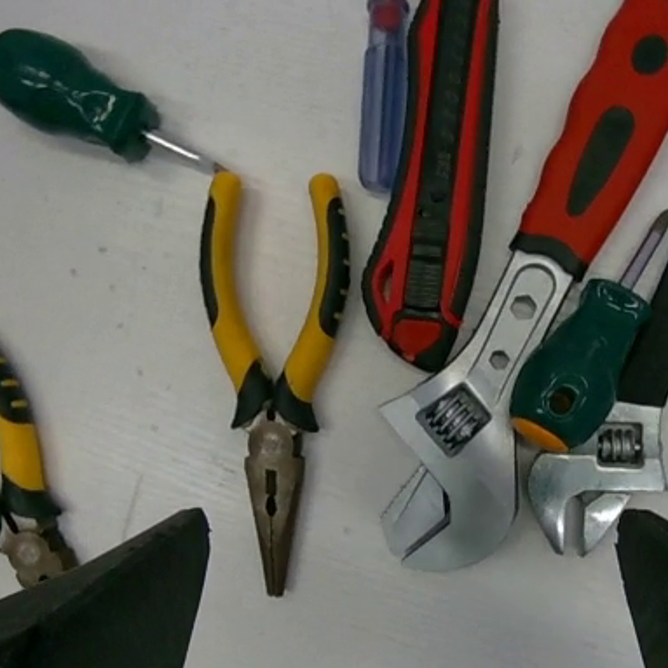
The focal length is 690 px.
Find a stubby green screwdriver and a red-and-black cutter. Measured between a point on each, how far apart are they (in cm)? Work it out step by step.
Stubby green screwdriver: at (574, 367), depth ≈ 22.4 cm
Red-and-black cutter: at (436, 175), depth ≈ 24.6 cm
Gap across the image ≈ 8.3 cm
Depth gap = 24.6 − 22.4 = 2.2 cm
Distance = √(gap across the image² + depth gap²) = √(8.3² + 2.2²) = 8.6 cm
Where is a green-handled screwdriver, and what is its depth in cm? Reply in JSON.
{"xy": [68, 98], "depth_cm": 24.7}
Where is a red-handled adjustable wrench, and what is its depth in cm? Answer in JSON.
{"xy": [550, 262], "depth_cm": 24.4}
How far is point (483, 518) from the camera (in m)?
0.249
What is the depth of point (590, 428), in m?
0.229
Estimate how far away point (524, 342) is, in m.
0.249
